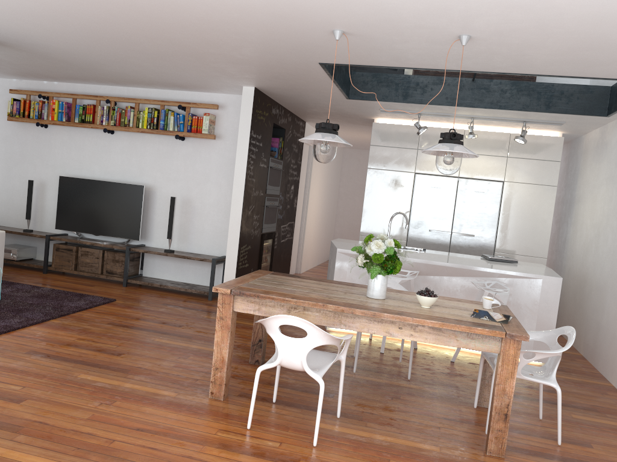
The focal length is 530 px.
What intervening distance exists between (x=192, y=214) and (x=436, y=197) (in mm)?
3175

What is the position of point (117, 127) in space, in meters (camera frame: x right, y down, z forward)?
(-2.42, -1.32, 6.79)

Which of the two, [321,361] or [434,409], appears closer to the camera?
[321,361]

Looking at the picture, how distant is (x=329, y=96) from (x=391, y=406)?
3621mm

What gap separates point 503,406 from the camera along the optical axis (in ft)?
10.0

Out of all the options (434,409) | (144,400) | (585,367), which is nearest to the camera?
(144,400)

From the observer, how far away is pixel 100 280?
6.82 m

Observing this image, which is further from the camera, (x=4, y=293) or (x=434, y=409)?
(x=4, y=293)

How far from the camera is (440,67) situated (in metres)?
4.26

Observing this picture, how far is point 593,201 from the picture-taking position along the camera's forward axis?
600 centimetres

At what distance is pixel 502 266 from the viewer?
5291 mm

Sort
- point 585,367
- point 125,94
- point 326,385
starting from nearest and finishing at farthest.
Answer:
point 326,385, point 585,367, point 125,94

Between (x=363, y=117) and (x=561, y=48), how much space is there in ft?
12.7

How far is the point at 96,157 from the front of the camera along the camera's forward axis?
7.05m

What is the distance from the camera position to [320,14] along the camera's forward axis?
3342mm

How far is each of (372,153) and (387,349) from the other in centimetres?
305

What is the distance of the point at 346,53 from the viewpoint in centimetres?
416

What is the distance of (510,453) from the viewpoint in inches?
123

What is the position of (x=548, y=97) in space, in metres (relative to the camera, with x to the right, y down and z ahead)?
(2.49, -1.38, 5.54)

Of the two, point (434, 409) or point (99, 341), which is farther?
point (99, 341)

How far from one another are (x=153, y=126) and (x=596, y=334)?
18.0 feet

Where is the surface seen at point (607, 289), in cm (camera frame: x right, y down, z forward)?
(289, 57, 517)

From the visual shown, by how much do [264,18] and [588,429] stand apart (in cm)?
353
